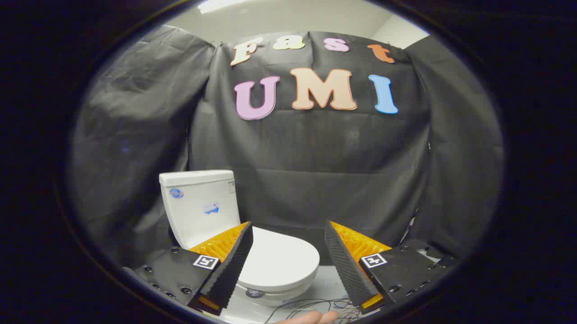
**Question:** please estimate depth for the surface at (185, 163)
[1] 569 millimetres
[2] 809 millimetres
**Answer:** 2

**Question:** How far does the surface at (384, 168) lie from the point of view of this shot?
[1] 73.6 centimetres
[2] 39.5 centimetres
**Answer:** 1

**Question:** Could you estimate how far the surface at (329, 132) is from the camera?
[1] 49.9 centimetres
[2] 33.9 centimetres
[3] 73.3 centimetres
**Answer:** 3

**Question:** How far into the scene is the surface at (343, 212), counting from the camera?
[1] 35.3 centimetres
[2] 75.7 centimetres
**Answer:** 2

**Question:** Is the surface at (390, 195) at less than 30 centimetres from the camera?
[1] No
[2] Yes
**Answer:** 1

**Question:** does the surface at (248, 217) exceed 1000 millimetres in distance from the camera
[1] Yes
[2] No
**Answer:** 2

